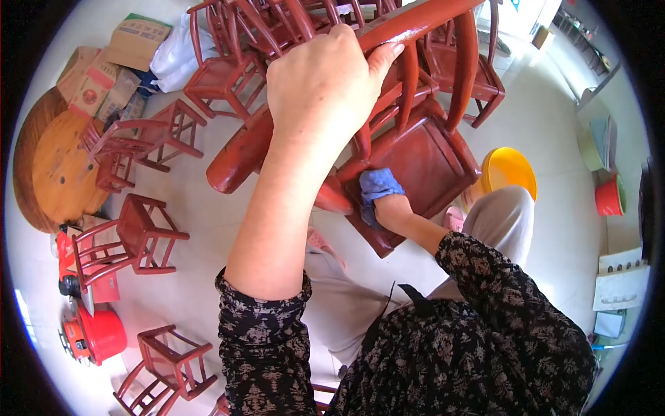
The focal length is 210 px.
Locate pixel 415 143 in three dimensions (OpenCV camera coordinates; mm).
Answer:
(213, -168, 488)

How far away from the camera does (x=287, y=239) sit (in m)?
0.150

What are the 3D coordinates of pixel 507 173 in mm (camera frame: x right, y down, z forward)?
(602, -126, 535)

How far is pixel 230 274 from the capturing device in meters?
0.165

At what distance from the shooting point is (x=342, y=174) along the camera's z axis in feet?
1.651

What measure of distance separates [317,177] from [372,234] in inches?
16.78

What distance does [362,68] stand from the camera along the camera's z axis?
12.3 cm

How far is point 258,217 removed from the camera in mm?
142

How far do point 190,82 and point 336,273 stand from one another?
117.4cm

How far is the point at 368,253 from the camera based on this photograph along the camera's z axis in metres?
0.867

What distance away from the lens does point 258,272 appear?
5.93 inches

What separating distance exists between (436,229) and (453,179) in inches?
8.36

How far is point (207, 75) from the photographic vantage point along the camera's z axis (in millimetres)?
852

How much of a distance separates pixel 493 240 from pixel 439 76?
59.5 centimetres

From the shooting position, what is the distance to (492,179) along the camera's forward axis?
21.76 inches

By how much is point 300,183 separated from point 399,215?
0.330m

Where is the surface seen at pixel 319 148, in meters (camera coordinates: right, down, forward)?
(-0.007, -0.039, 0.132)
